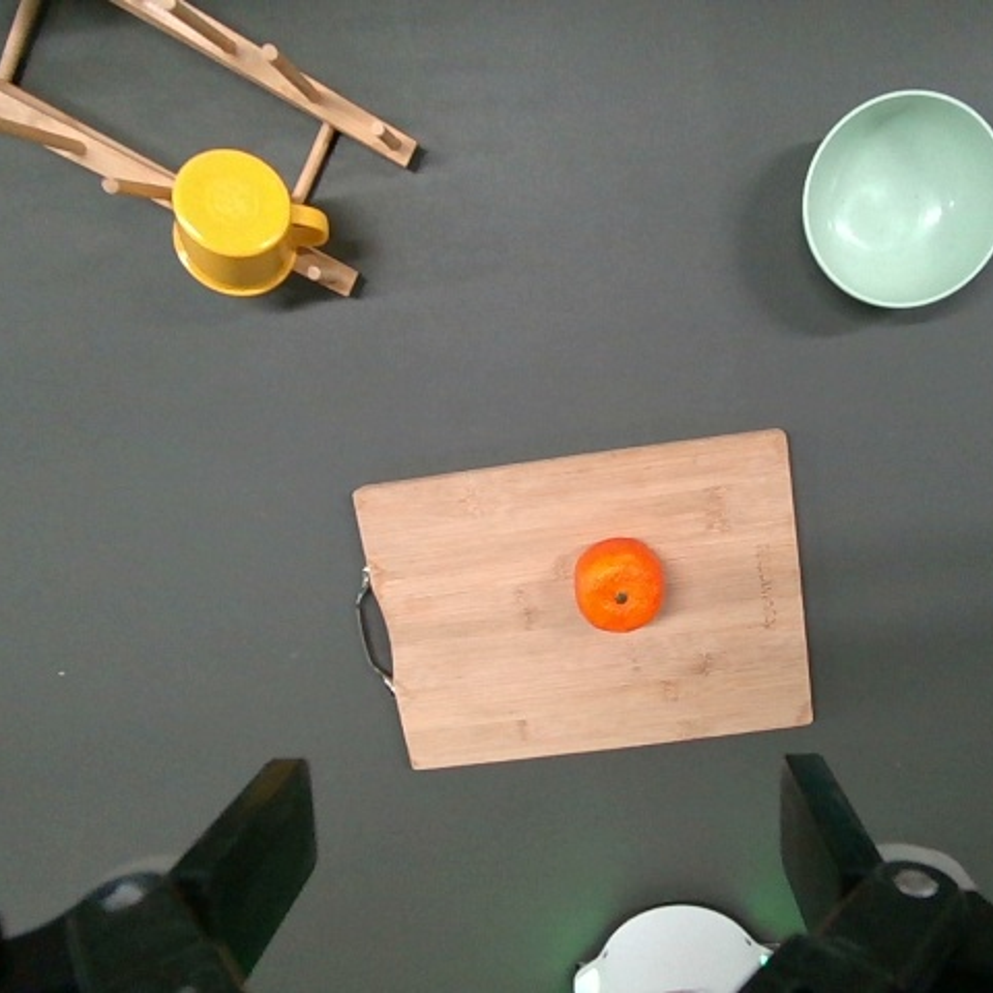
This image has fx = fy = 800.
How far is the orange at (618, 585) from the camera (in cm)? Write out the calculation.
Real span ≈ 6.7 cm
Edges: (618, 538), (618, 632)
Span in the image = 632 − 538 = 94 px
Depth = focal length × real span / span in the image = 800 × 6.7 / 94 = 57.0 cm
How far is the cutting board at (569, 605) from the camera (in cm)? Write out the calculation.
Real span ≈ 32.5 cm
Edges: (387, 629), (799, 575)
Span in the image = √((799 − 387)² + (629 − 575)²) = 416 px
Depth = focal length × real span / span in the image = 800 × 32.5 / 416 = 62.5 cm
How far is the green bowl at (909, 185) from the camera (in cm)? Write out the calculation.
Real span ≈ 13.6 cm
Edges: (907, 92), (907, 307)
Span in the image = 307 − 92 = 215 px
Depth = focal length × real span / span in the image = 800 × 13.6 / 215 = 50.6 cm
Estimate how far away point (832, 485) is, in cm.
61.2
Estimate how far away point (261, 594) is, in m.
0.643
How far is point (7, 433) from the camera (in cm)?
62.0
